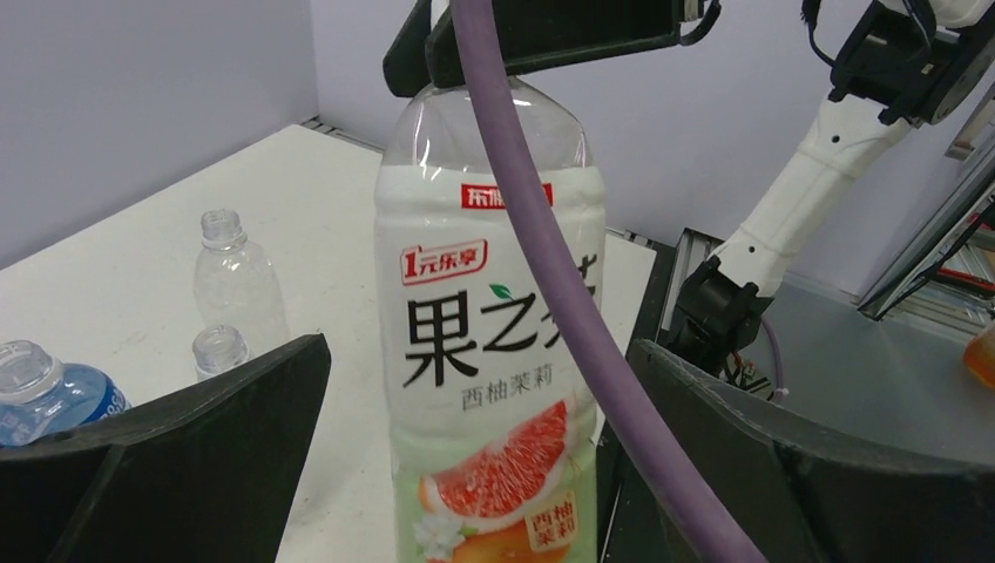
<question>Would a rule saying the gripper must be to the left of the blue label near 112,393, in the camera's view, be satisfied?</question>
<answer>no</answer>
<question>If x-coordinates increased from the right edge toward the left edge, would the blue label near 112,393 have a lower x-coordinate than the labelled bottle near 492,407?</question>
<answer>no</answer>
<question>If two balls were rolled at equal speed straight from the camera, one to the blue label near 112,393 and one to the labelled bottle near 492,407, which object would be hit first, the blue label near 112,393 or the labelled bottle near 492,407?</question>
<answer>the labelled bottle</answer>
